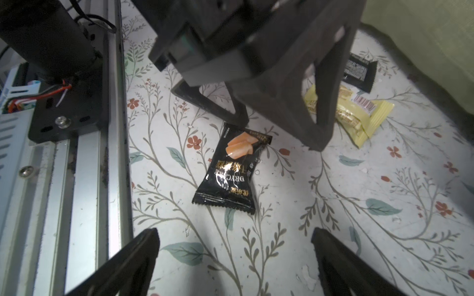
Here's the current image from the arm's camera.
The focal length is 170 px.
the black packet near 224,187 L/R of the jaws:
left
forward gap from the fingertips along the gripper's axis to the black packet near 224,187:
0.05 meters
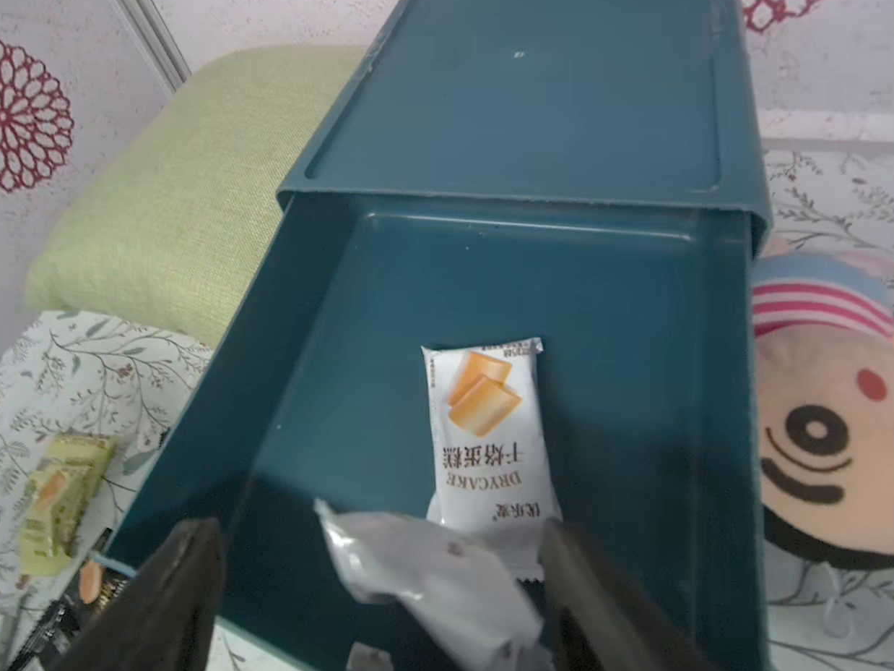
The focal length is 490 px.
the white packet near 492,499 L/R of the jaws:
right
forward gap from the fingertips along the gripper's axis to the white packet near 492,499:
0.06 meters
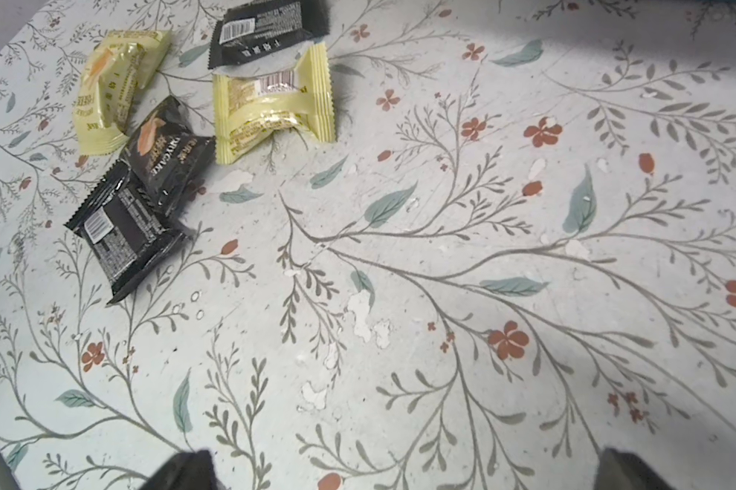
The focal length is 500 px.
the black packet near 283,18 L/R of the jaws:
left
forward gap from the fingertips along the gripper's axis to the black packet near 283,18:
0.30 meters
